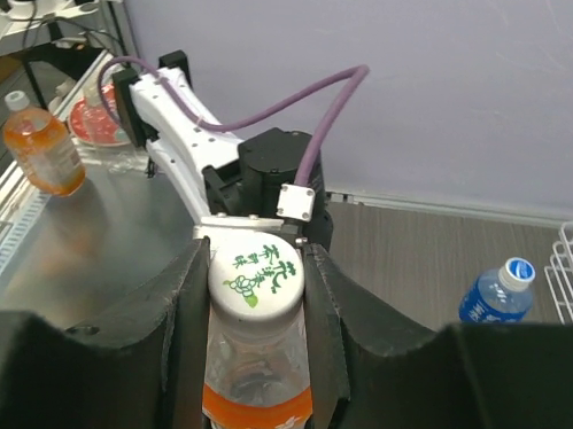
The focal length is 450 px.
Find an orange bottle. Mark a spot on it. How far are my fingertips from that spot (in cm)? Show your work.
Where the fingertips would meet: pixel (259, 252), depth: about 14.9 cm
Orange bottle: pixel (40, 146), depth: about 74.6 cm
Ahead = object depth - fingertip depth = 74.6 - 14.9 = 59.7 cm
Right of the fingertips: about -37.7 cm
Down from the fingertips: about -10.4 cm
Distance = sqrt(ahead^2 + right^2 + down^2) = sqrt(59.7^2 + (-37.7)^2 + (-10.4)^2) = 71.4 cm
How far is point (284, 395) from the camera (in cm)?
16.7
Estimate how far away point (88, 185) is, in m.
0.86
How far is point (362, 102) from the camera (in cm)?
73.5
